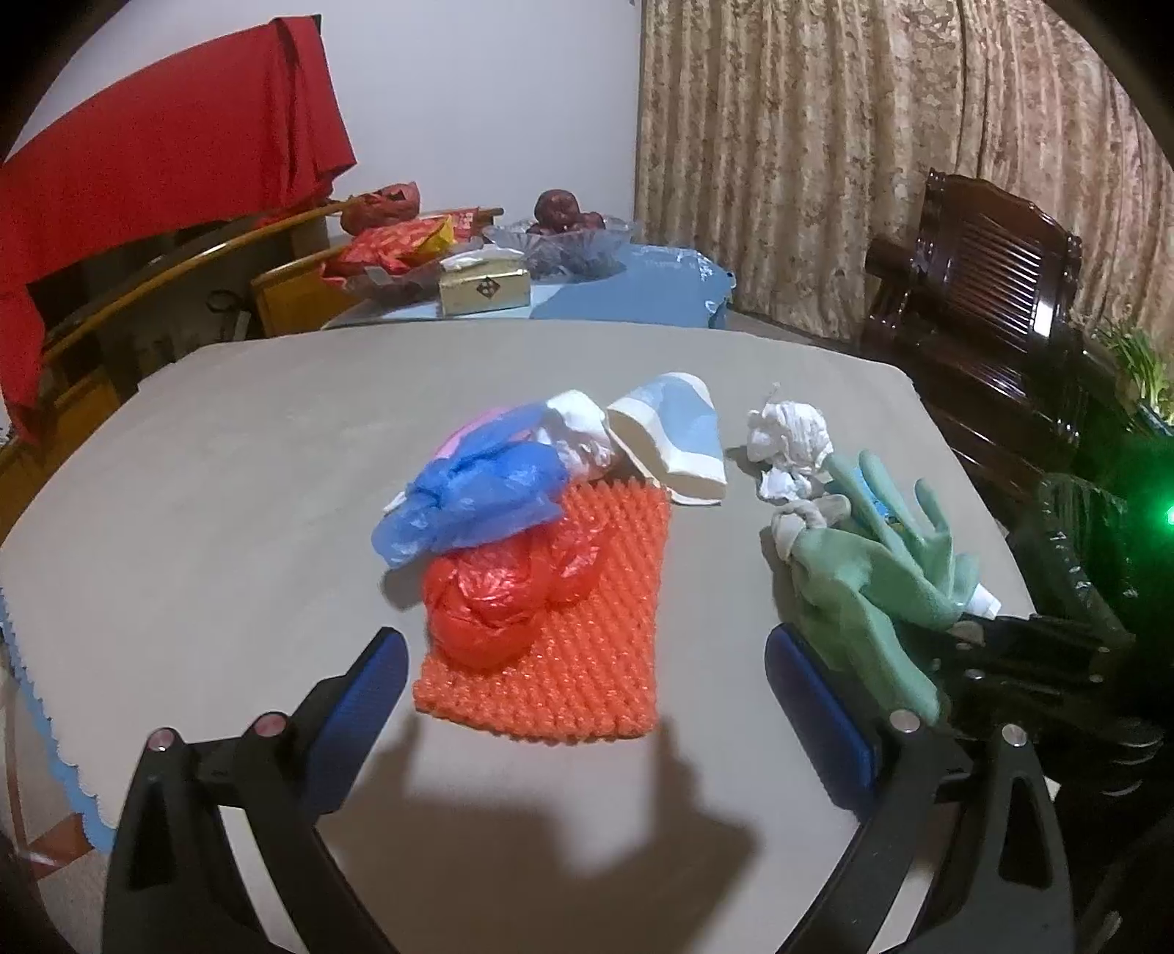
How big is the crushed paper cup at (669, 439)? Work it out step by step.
Actual size ≈ 8.1 cm
Edges: (647, 382), (695, 504)
Size in pixels = sqrt((695 - 647)^2 + (504 - 382)^2) = 131 px
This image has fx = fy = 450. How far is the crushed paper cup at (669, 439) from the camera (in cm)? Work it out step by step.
Depth = focal length * actual size / size in pixels = 450 * 8.1 / 131 = 27.8 cm
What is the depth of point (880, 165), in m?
1.203
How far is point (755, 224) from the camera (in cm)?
179.5
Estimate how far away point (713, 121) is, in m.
1.581
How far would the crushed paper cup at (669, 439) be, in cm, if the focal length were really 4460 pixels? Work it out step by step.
Depth = focal length * actual size / size in pixels = 4460 * 8.1 / 131 = 275.8 cm
